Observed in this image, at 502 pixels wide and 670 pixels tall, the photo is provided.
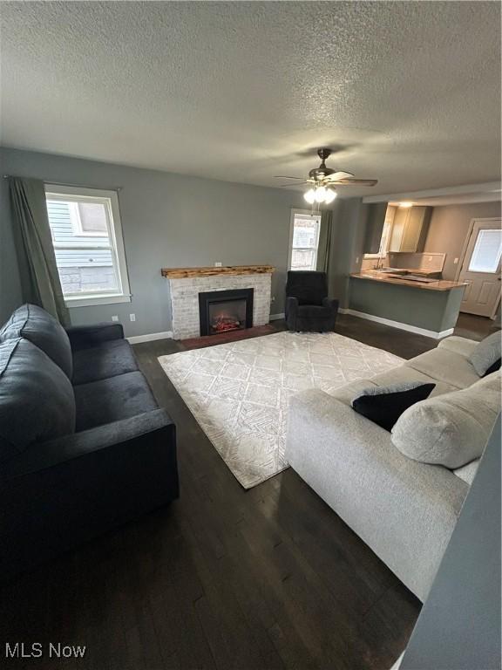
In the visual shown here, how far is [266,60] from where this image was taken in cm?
127

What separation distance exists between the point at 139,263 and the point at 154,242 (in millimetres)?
393

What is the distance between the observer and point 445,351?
2.73 meters

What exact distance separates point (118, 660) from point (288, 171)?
429 cm

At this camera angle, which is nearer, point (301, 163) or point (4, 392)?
point (4, 392)

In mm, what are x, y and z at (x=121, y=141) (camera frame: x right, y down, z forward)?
(-1228, -1832, 2465)

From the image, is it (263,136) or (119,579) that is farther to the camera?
(263,136)

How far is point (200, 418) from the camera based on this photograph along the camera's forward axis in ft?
7.78

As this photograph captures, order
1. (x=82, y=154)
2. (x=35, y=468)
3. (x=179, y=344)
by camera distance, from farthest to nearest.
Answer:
(x=179, y=344)
(x=82, y=154)
(x=35, y=468)

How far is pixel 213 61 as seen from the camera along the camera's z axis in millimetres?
1294

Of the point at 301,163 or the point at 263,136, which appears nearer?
the point at 263,136

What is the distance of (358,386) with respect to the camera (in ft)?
6.48

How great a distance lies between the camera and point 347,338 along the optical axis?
173 inches

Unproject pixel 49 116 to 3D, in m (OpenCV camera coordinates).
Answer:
(-1.53, -1.66, 1.97)

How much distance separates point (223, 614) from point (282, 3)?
96.7 inches

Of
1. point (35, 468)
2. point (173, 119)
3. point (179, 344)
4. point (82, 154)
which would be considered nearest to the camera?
point (35, 468)

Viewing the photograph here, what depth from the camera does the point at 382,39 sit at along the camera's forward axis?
112cm

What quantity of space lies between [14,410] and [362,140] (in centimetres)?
305

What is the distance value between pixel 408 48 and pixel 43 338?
2.67 meters

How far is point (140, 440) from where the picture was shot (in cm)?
133

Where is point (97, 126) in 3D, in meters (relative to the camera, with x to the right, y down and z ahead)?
(-1.26, -1.70, 2.12)

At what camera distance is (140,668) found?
97cm

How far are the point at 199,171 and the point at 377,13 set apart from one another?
9.83 ft
